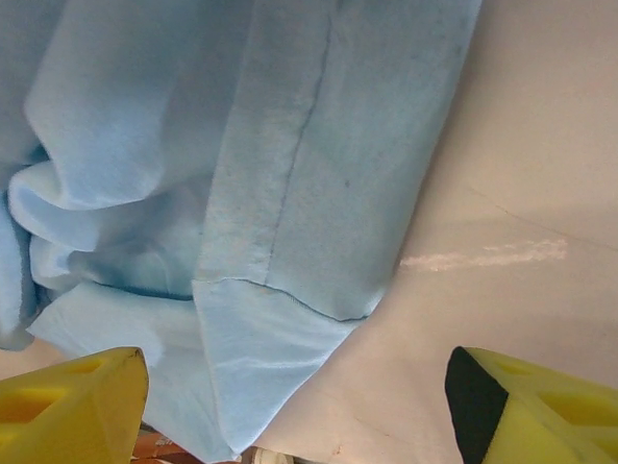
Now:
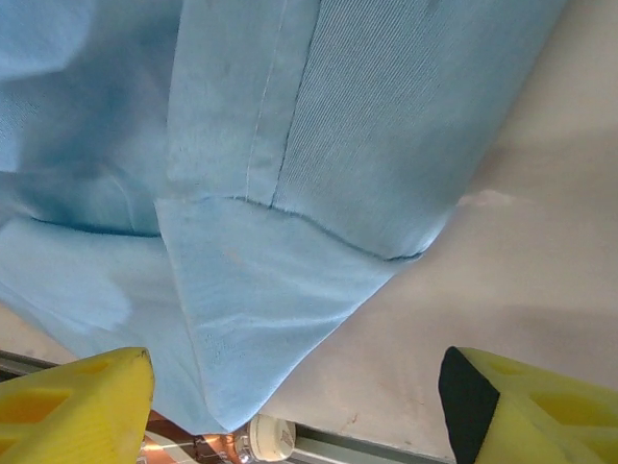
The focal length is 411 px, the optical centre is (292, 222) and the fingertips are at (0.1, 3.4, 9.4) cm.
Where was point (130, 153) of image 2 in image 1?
[170, 236]
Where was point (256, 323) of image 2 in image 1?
[257, 364]
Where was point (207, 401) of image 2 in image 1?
[220, 424]
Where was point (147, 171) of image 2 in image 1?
[182, 249]
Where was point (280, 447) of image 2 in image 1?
out of view
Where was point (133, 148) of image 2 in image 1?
[173, 233]
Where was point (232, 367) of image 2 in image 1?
[239, 397]
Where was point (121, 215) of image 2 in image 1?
[160, 280]
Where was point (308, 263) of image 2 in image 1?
[290, 322]
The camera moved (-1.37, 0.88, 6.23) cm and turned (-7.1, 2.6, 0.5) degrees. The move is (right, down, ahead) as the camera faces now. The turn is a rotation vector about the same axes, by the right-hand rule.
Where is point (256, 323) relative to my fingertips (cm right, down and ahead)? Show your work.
Same point in image 1: (257, 364)
Lens distortion: small, but there's too little parallax to triangulate reliably
Depth ≈ 14.7 cm
Right of the camera = (x - centre x) · depth / focal length = (256 - 292) · 14.7 / 411 = -1.3 cm
Down from the camera = (y - centre y) · depth / focal length = (323 - 222) · 14.7 / 411 = 3.6 cm
From the fingertips = (right, down, depth) - fingertips = (-1.3, 3.6, 14.7) - (0.1, 3.4, 9.4) = (-1.4, 0.2, 5.3) cm
Between the fingers? no
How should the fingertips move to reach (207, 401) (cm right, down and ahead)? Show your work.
Same point in image 1: (220, 424)
Lens distortion: small
With the camera's turn undone = (220, 424) rotated by (7.1, -2.6, -0.5) degrees = (206, 366)
Disparity in y = 366 - 401 = -35 px
Pixels from centre = 366 - 222 = 144 px
Depth = (focal length · move down - pixels from centre · move ahead) / disparity = (411 · 0.88 - 144 · 6.23) / (-35) = (361.68 - 897.12) / (-35) = -535.44 / (-35) = 15.3 cm
Right of the camera = (x - centre x) · depth / focal length = (207 - 292) · 15.3 / 411 = -3.2 cm
Down from the camera = (y - centre y) · depth / focal length = (401 - 222) · 15.3 / 411 = 6.7 cm
From the fingertips = (right, down, depth) - fingertips = (-3.2, 6.7, 15.3) - (0.1, 3.4, 9.4) = (-3.3, 3.3, 5.9) cm
Between the fingers? no
